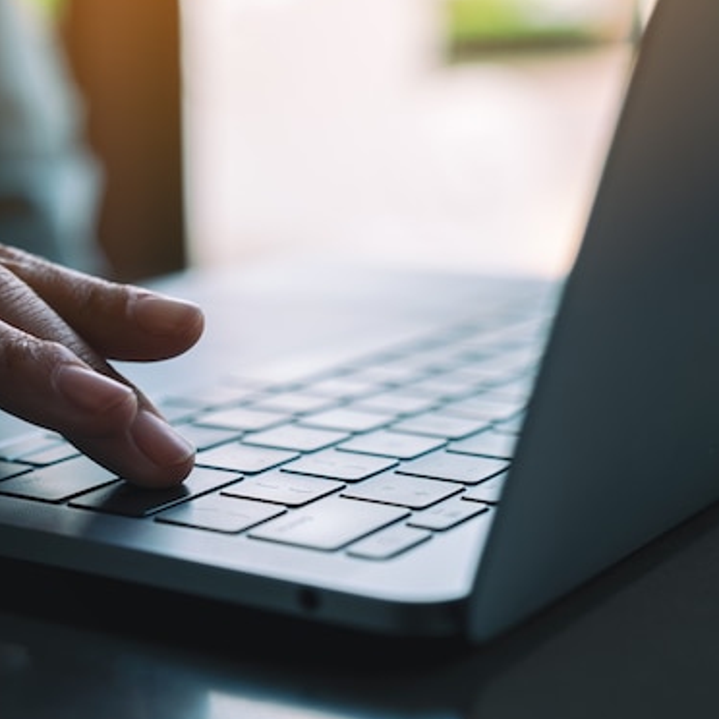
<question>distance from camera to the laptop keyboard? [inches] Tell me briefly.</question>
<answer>Looks like 18.0 in.</answer>
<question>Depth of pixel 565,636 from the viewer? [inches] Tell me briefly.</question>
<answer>Roughly 14.4 in.</answer>
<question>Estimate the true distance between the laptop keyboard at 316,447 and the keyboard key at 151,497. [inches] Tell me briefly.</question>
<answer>2.3 in</answer>
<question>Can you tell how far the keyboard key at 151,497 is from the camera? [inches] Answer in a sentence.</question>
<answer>Its depth is about 16.2 in.</answer>
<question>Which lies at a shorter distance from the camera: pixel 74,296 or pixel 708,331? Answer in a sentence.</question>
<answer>That would be pixel 708,331.</answer>
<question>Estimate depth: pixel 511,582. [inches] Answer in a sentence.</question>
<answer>It's 14.1 in away.</answer>
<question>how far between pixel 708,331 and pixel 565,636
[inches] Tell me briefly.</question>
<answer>Roughly 2.5 in.</answer>
